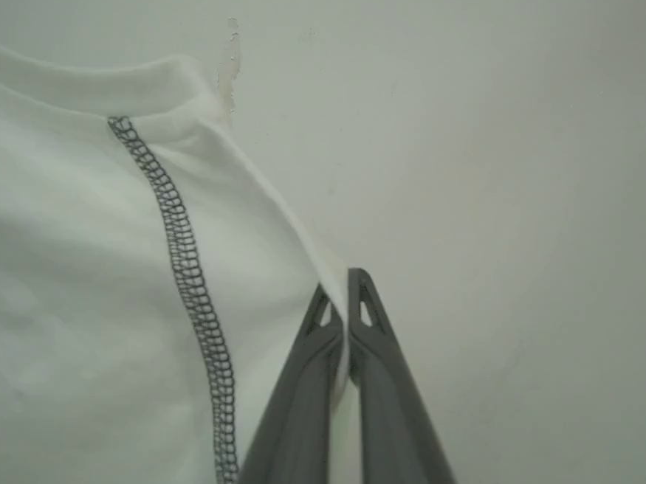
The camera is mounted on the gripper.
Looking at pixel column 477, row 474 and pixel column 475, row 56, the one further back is pixel column 477, row 474.
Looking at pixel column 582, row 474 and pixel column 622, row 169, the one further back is pixel column 582, row 474.
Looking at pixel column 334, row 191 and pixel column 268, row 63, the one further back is pixel column 334, row 191.
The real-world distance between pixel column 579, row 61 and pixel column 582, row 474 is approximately 38.8 centimeters.
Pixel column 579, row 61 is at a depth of 25.0 centimeters.
